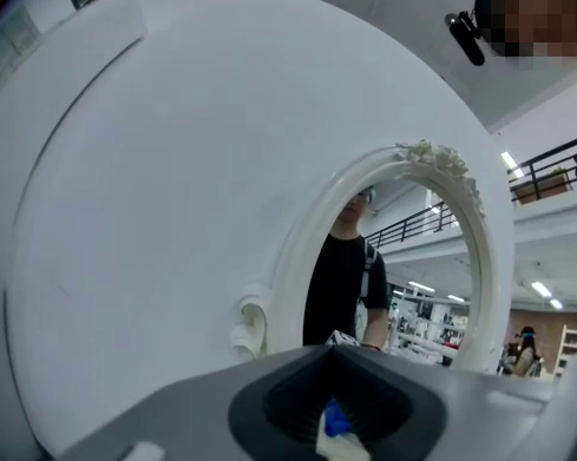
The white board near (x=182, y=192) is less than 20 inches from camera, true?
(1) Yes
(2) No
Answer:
1
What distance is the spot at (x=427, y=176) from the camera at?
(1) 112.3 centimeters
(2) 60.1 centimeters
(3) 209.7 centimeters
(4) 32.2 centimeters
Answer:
4
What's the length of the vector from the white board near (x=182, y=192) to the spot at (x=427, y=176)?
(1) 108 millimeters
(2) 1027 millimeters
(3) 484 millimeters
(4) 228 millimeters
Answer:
3
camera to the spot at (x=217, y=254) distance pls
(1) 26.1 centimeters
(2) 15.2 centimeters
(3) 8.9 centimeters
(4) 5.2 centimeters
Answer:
1
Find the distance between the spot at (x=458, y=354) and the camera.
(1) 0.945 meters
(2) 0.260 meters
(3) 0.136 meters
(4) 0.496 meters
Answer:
2
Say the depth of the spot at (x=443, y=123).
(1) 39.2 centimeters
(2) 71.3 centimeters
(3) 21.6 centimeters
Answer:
1
